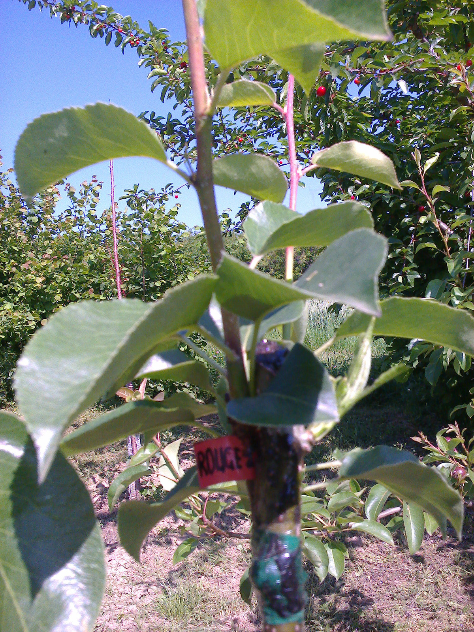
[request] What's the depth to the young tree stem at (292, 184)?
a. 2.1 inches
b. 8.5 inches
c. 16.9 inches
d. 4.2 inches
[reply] c.
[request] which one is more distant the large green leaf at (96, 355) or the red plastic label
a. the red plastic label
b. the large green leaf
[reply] a.
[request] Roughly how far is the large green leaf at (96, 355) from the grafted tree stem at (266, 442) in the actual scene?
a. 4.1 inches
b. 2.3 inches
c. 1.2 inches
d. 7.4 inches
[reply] a.
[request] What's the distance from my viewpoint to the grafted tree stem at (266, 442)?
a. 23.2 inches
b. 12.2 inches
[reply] b.
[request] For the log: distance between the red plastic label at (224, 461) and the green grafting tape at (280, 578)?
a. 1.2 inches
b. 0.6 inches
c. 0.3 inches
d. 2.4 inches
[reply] d.
